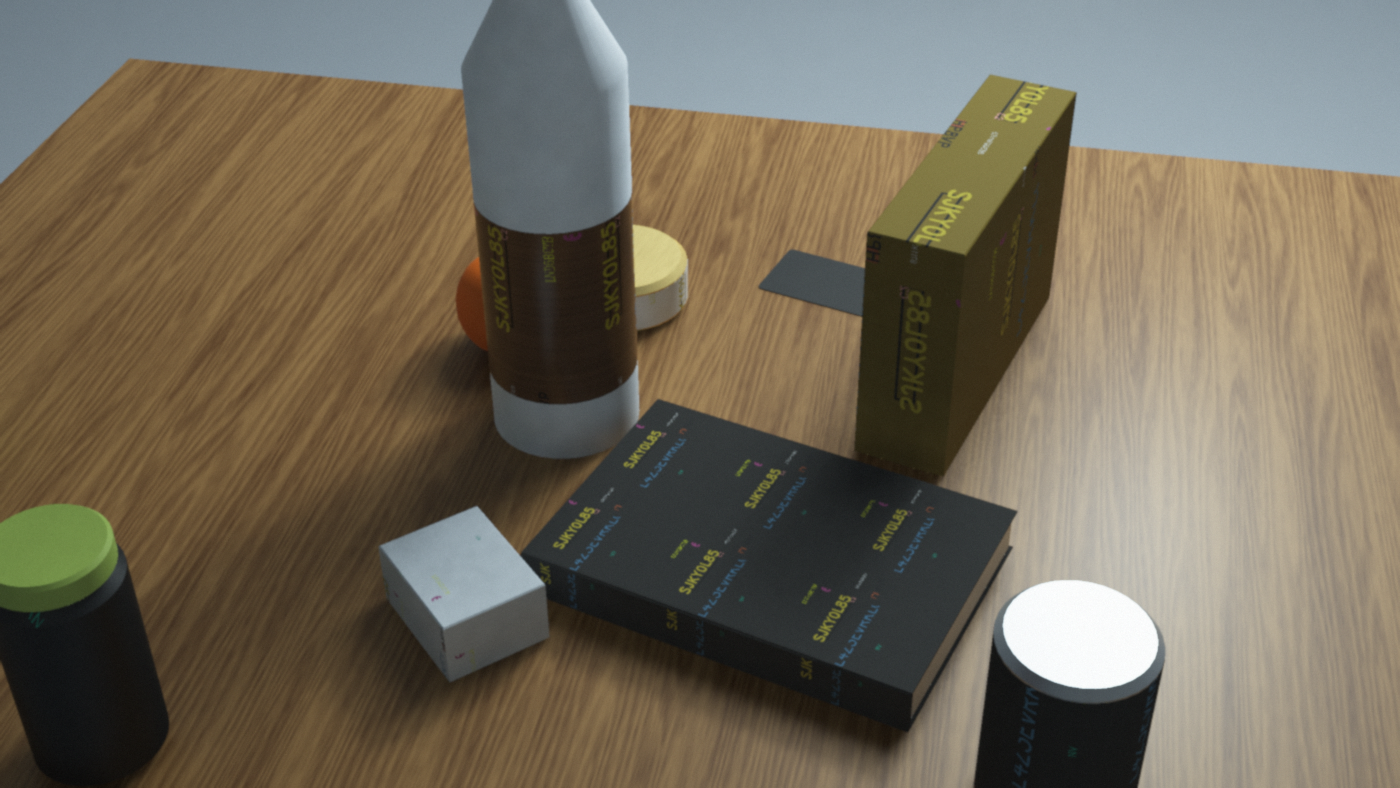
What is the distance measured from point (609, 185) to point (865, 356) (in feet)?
0.58

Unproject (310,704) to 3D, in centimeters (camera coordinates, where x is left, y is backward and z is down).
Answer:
(19.5, -89.2, 15.6)

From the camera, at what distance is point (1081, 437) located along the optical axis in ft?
3.48

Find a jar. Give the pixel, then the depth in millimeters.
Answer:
(77, 647), 793 millimeters

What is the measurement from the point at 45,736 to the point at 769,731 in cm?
34.1

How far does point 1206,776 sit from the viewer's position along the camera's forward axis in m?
0.85

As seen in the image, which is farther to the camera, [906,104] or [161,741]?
[906,104]

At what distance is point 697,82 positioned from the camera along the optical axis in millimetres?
3083

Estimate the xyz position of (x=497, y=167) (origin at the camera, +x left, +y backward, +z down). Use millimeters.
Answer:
(107, -938, -119)

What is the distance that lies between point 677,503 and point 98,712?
0.32 metres

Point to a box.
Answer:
[464, 593]

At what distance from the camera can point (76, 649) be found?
2.602 feet

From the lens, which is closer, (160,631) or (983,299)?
(160,631)

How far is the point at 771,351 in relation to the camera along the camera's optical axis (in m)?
1.13

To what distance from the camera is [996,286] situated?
3.364 ft

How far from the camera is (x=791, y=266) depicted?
1210 mm

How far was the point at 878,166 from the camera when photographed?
1319 mm

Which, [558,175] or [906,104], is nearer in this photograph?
[558,175]

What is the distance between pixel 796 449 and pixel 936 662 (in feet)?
0.55
